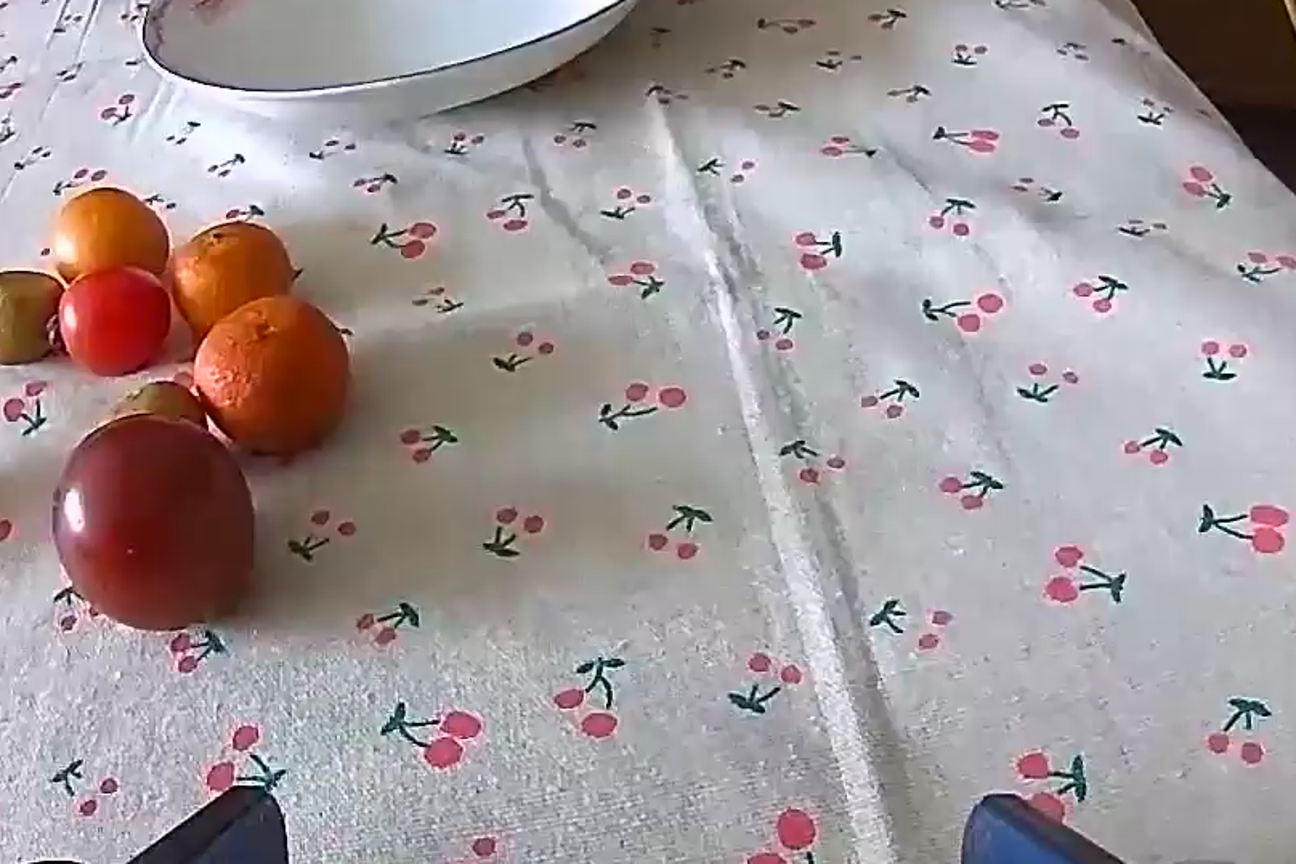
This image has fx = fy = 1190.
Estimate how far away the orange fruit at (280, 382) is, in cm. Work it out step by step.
Physical size ≈ 3.5 cm
Edges: (236, 311), (318, 443)
Apparent size = sqrt((318 - 236)^2 + (443 - 311)^2) = 155 px
Distance = focal length * physical size / apparent size = 1190 * 3.5 / 155 = 26.9 cm
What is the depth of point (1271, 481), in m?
0.218
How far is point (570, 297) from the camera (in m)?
0.288
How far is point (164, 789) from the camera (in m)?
0.208
